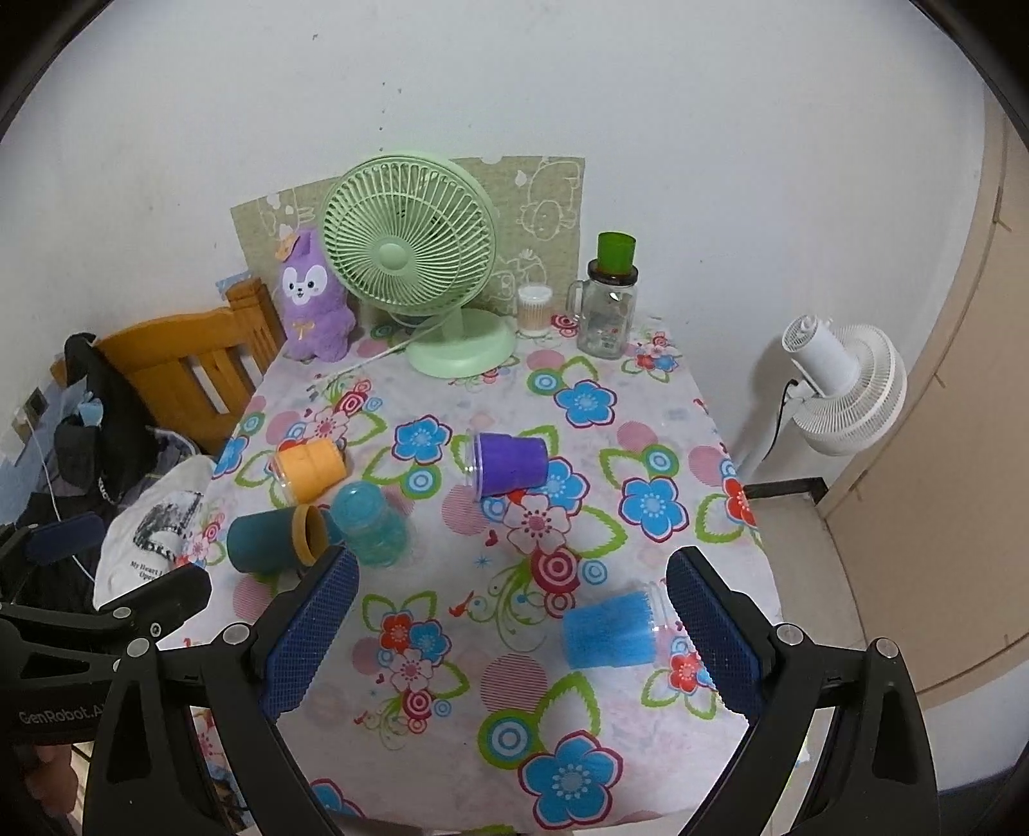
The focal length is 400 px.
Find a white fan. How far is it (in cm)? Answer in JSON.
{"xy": [848, 399], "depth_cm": 54.0}
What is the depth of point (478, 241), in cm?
38.9
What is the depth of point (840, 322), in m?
0.673
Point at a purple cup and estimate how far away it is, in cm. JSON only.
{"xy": [501, 462], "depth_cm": 39.2}
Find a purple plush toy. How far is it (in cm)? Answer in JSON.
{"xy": [319, 320], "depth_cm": 56.6}
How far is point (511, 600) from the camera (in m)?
0.355
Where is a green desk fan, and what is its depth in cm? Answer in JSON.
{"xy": [409, 224], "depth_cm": 35.7}
